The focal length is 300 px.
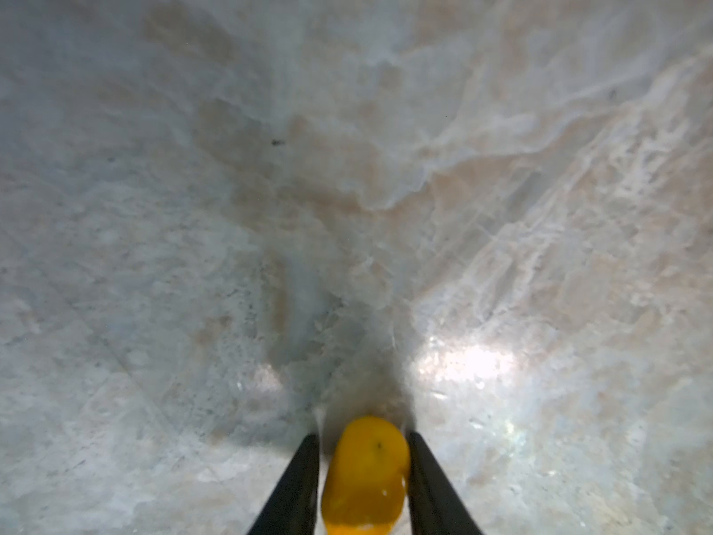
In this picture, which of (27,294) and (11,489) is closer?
(27,294)

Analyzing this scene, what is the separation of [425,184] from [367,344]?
0.04 metres

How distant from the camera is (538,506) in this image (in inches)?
4.23

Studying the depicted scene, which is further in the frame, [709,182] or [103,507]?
[103,507]

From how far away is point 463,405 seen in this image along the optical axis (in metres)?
0.09

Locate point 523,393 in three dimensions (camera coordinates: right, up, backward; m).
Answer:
(0.052, -0.036, -0.090)

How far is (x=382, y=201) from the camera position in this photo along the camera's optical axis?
71mm

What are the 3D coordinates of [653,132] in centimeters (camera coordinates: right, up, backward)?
(6.8, 2.9, -6.8)

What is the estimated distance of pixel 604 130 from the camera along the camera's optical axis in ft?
0.22

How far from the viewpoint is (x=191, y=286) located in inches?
3.01

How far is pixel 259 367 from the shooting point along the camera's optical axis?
3.33 inches

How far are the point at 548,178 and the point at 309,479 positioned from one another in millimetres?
91

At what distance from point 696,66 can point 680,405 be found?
9.4cm

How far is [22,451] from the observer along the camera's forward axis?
0.300ft

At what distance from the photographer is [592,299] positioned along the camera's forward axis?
0.266 feet

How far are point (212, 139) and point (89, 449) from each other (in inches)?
3.78

